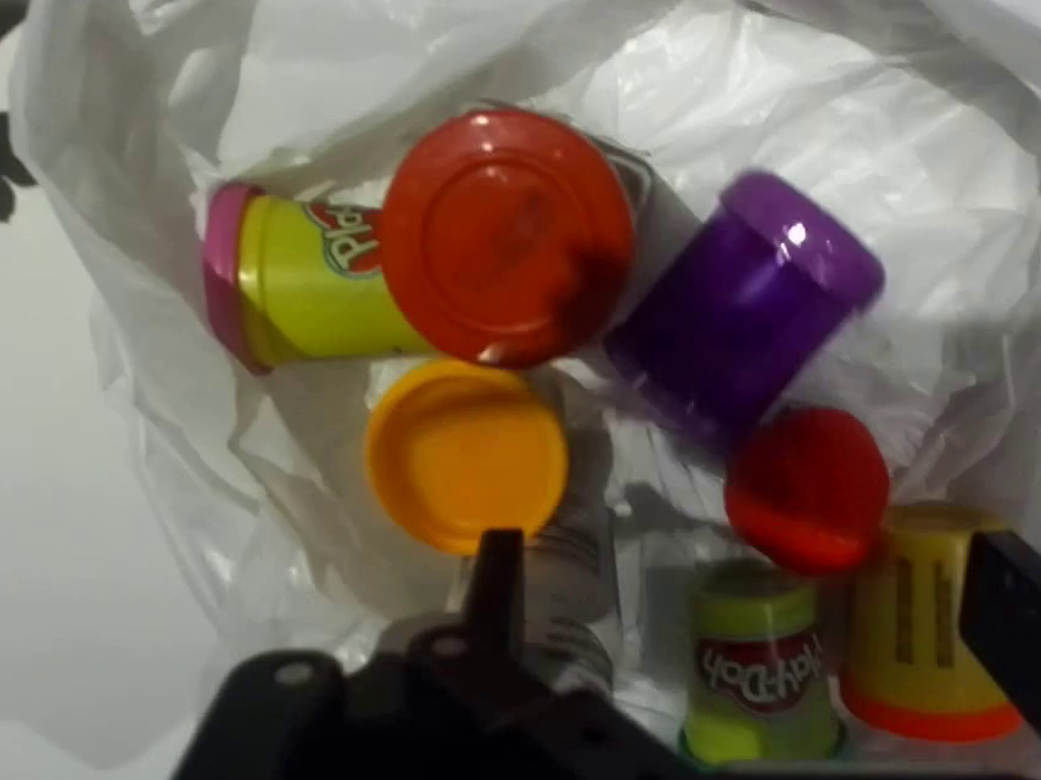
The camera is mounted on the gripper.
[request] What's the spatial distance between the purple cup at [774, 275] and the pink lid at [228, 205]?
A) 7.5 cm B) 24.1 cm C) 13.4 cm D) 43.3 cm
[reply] C
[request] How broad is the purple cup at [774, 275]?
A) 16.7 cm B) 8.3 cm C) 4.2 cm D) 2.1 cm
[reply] C
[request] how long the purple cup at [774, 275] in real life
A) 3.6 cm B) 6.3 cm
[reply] B
